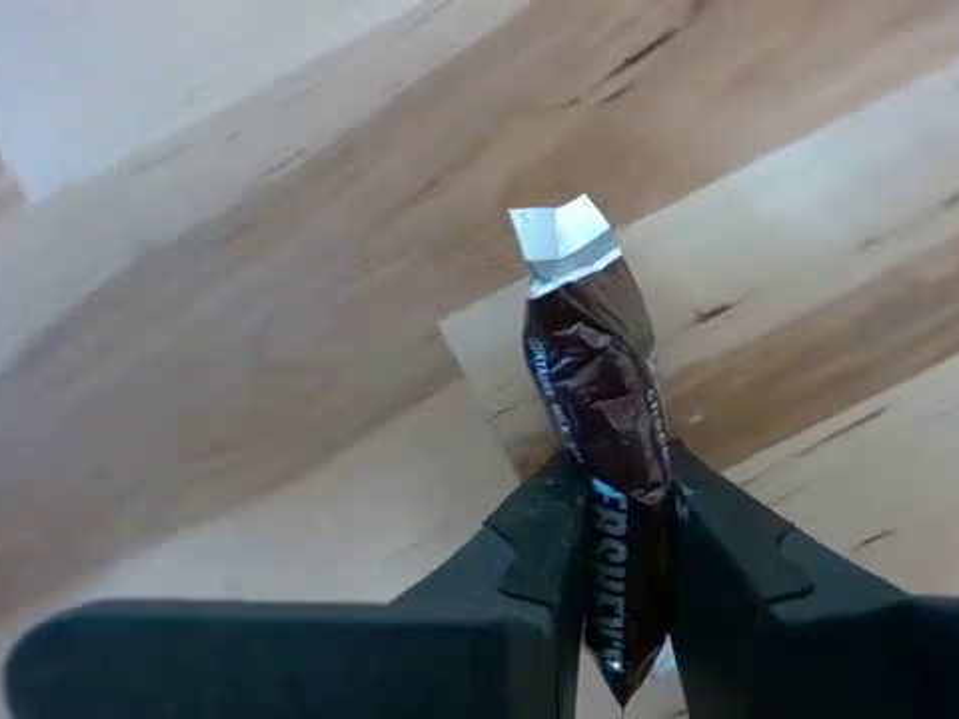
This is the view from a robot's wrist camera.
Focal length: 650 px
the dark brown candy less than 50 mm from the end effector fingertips yep
